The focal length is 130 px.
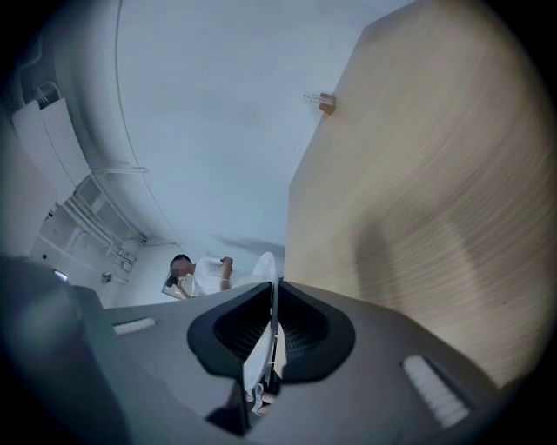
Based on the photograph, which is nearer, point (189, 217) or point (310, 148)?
point (310, 148)

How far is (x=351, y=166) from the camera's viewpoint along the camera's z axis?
290 mm

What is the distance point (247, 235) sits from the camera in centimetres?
162.9

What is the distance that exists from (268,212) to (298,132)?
0.73m

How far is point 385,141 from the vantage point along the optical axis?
189 millimetres

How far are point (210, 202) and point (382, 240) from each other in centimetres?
130.7

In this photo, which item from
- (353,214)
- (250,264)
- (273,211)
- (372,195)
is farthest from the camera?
(250,264)

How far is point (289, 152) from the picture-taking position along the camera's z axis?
73.9cm

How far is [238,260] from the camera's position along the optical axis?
2.42 metres

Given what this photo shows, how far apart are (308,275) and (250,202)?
898 millimetres

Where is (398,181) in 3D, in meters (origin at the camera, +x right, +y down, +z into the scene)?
(0.191, -0.062, 0.161)

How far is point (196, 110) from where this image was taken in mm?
552

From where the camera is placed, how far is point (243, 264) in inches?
99.37

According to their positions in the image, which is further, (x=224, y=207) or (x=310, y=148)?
(x=224, y=207)

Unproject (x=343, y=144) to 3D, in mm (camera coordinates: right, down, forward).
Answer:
(197, -225, 337)

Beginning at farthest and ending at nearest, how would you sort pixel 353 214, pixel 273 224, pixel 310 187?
pixel 273 224, pixel 310 187, pixel 353 214

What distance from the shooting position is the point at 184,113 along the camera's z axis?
1.829 feet

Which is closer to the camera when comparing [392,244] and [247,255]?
[392,244]

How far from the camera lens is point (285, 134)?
2.149 ft

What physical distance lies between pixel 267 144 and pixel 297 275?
0.71m

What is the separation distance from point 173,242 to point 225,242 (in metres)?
1.33

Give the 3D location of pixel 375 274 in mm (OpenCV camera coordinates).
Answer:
(154, 85, 170)

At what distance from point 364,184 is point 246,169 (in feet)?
2.59
